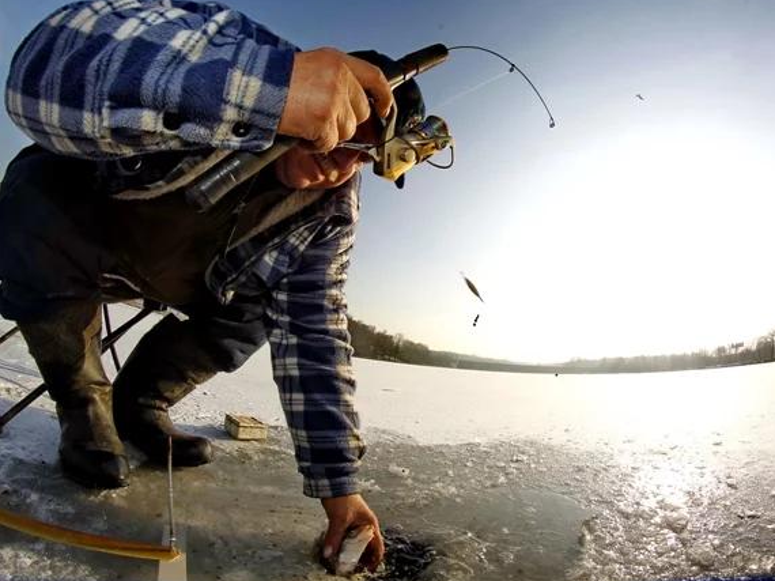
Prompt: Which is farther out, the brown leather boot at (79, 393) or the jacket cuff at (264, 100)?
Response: the brown leather boot

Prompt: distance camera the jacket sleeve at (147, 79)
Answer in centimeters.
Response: ~72.6 centimeters

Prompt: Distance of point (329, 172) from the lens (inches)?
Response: ~46.1 inches

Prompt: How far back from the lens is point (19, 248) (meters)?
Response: ~1.101 meters

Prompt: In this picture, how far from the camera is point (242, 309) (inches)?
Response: ~56.5 inches

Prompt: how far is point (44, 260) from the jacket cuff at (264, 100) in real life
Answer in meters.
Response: ~0.621 meters

